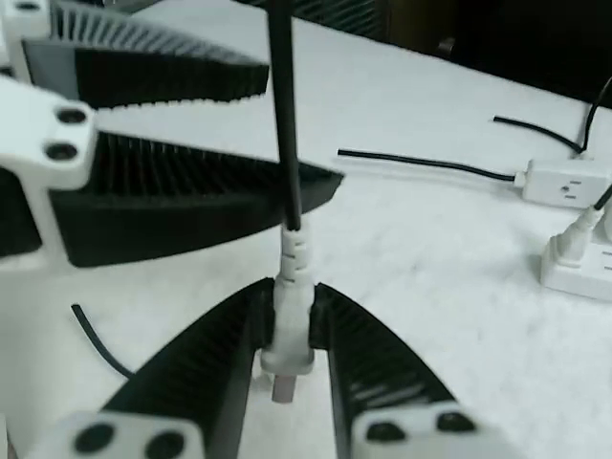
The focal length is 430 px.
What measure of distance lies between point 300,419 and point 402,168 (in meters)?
0.219

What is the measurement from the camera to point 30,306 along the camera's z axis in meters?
0.281

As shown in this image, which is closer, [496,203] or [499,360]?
[499,360]

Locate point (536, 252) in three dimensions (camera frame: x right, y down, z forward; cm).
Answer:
(15.4, 1.9, 28.5)

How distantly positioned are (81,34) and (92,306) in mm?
204

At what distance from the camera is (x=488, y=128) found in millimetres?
392

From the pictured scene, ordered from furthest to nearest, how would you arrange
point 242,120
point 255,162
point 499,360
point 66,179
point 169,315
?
point 242,120 > point 169,315 > point 499,360 > point 255,162 > point 66,179

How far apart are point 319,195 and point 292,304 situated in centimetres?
3.2

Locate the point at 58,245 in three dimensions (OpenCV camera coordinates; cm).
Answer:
(-5.3, 0.5, 9.5)

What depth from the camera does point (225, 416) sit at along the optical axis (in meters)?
0.084

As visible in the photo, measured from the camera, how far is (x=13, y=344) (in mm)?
262

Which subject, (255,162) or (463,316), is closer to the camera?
(255,162)

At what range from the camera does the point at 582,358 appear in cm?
23.1

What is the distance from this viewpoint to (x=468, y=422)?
0.250ft

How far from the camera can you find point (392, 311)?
261 millimetres

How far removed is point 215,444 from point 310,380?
0.164 m

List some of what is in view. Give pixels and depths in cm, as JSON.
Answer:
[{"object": "white two-prong plug", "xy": [286, 319], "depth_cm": 12.4}]

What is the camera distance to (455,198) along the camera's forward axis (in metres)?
0.329
